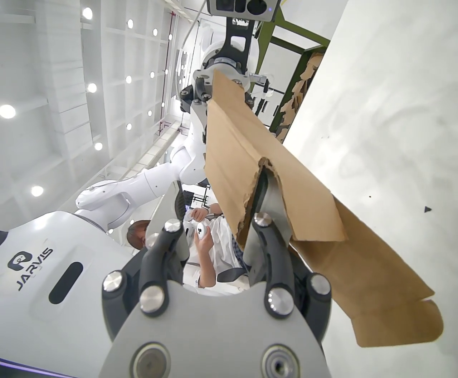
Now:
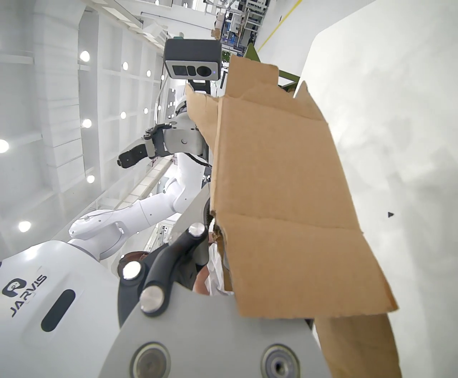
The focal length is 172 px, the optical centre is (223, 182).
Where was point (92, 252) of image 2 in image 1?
[99, 223]
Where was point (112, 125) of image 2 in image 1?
[117, 90]
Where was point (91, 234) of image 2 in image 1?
[97, 205]
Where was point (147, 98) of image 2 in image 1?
[154, 61]
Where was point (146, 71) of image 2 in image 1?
[152, 29]
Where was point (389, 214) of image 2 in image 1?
[426, 208]
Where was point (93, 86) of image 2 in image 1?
[96, 47]
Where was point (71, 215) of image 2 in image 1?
[81, 182]
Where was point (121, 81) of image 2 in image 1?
[126, 41]
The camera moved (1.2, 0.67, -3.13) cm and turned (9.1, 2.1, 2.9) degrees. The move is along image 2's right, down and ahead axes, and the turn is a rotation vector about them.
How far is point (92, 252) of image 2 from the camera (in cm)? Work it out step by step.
Match in image 1: (99, 223)
Lens distortion: too large to triangulate
Depth ≈ 42.3 cm
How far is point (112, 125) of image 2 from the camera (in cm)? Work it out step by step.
Match in image 1: (117, 90)
Lens distortion: small
Without the rotation = (117, 90) rotated by (-9.1, -2.1, -2.9) degrees = (112, 126)
Shift in y = 126 - 125 = 1 px, too small to triangulate
Depth ≈ 470.3 cm
